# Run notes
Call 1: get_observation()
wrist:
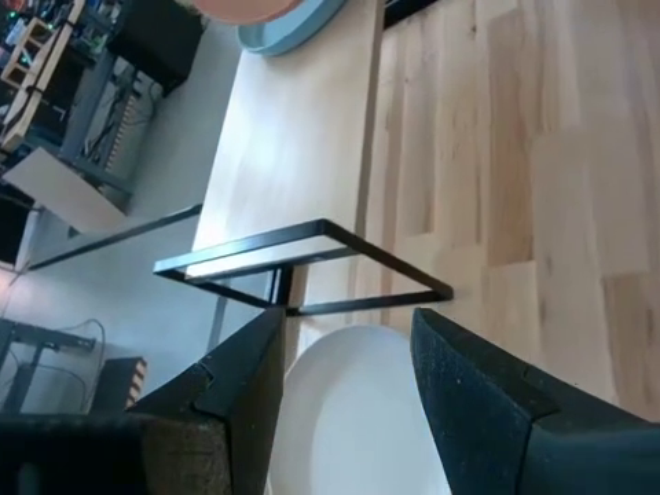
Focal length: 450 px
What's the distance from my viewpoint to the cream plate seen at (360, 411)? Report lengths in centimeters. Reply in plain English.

That's 41.1 cm.

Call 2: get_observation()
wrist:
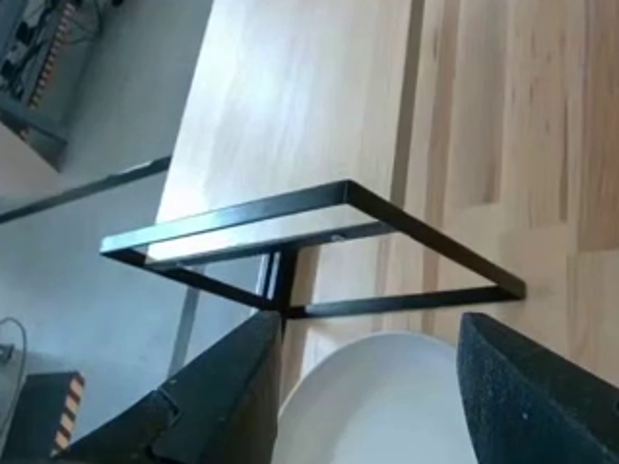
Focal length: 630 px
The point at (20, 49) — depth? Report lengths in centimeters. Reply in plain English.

About 370.1 cm.

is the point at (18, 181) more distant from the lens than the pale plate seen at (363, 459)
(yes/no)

yes

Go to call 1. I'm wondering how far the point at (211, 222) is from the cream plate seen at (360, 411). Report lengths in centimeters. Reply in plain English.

Approximately 22.7 cm.

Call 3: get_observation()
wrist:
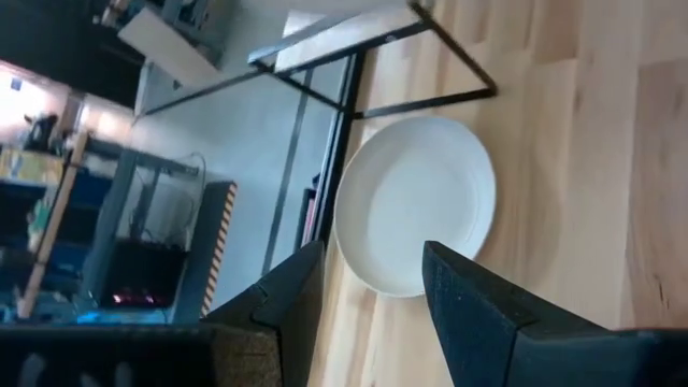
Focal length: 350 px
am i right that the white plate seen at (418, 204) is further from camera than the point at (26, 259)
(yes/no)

no

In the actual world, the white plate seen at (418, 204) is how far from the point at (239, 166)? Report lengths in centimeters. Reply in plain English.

Estimated: 240.9 cm.

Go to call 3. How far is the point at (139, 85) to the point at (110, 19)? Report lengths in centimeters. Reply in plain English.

Around 128.7 cm.

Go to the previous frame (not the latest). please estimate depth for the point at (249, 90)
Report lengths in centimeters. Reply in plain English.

I'd say 41.5 cm.

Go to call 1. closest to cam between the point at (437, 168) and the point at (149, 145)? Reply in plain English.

Should be the point at (437, 168).

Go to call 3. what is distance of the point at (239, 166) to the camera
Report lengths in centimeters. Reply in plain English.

Estimated at 262.2 cm.

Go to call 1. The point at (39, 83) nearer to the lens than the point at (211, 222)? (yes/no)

no

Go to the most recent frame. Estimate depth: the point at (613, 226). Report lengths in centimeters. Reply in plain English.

The camera is 27.1 cm from the point at (613, 226).

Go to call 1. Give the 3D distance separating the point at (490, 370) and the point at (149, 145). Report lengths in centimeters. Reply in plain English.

About 401.9 cm, straight-line.

